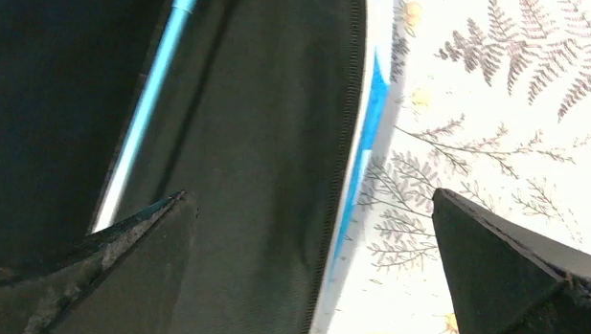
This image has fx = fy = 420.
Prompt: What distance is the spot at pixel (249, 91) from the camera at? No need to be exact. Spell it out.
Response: two hundred fifty-two millimetres

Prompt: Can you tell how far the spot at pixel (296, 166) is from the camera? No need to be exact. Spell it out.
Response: two hundred forty-one millimetres

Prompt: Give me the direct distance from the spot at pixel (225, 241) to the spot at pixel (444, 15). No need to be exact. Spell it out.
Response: one hundred ninety-seven millimetres

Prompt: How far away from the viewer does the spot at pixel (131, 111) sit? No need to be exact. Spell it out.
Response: two hundred thirty-five millimetres

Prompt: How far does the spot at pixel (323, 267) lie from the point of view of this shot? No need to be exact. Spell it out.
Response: two hundred thirty-three millimetres

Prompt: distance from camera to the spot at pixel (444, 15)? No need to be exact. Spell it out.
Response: two hundred fifty-seven millimetres

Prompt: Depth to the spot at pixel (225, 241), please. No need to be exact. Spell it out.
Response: two hundred fifty-two millimetres

